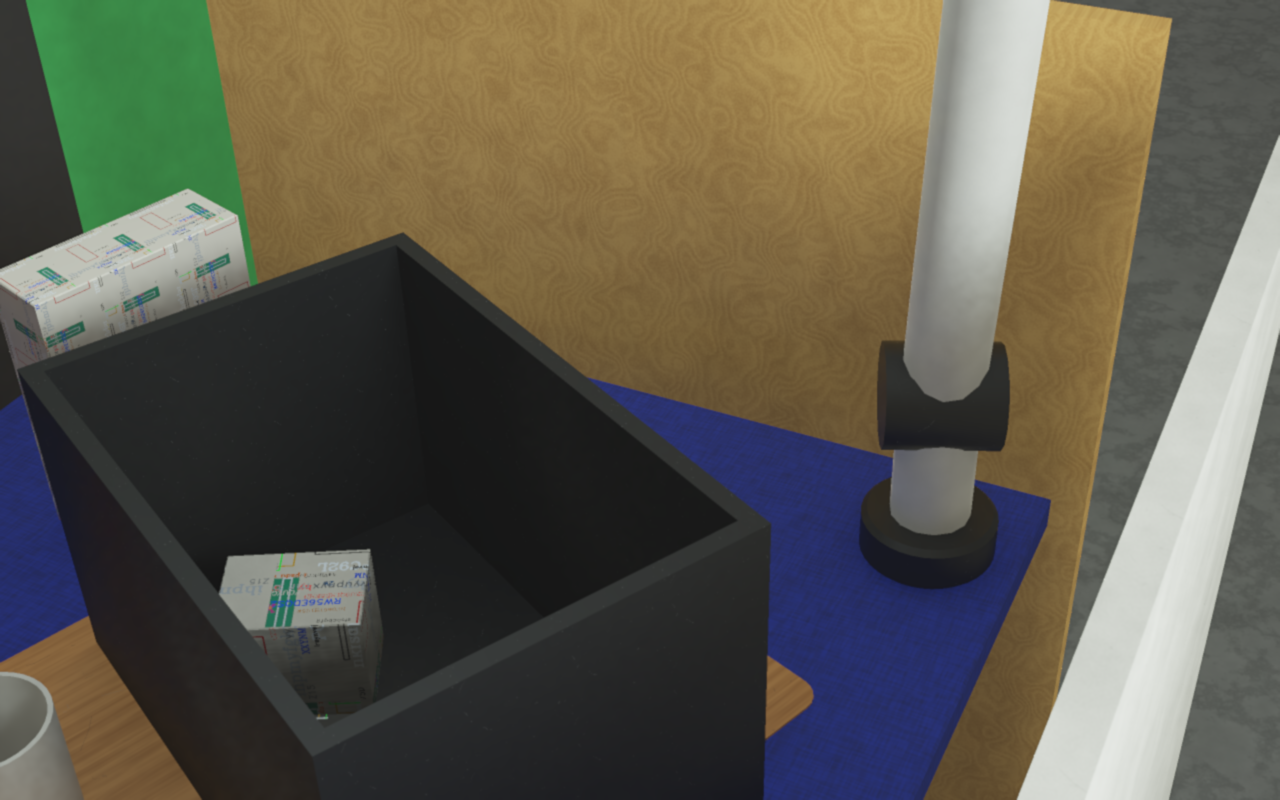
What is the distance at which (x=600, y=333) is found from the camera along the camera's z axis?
146.1cm

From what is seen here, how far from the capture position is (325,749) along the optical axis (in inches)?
28.92

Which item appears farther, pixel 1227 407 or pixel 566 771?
pixel 566 771

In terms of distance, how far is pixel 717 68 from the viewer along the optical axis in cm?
126.4

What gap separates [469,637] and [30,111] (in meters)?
0.688

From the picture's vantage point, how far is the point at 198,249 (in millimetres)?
1144

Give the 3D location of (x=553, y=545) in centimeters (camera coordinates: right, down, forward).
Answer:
(-5.5, 9.2, 106.0)

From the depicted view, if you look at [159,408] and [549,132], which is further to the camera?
[549,132]

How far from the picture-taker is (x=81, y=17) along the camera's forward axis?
6.764 feet

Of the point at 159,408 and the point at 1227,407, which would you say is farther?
the point at 159,408

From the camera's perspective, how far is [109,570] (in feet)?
3.197

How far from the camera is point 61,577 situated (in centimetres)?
116.9

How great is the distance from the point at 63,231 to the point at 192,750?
28.52 inches

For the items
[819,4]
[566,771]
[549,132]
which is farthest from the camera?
[549,132]

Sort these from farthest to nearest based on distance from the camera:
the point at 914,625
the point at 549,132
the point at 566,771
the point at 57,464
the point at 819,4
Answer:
the point at 549,132 > the point at 819,4 > the point at 914,625 > the point at 57,464 > the point at 566,771

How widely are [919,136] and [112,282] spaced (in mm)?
575

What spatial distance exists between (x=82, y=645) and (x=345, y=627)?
0.221 meters

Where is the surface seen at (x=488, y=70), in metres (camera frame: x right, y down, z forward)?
(-0.123, -0.268, 1.362)

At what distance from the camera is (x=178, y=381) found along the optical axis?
1.041 m

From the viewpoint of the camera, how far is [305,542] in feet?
3.823

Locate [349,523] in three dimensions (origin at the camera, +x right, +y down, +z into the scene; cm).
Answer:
(-20.5, 8.7, 118.1)

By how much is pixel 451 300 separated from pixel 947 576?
380 millimetres

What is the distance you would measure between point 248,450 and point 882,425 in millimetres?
415
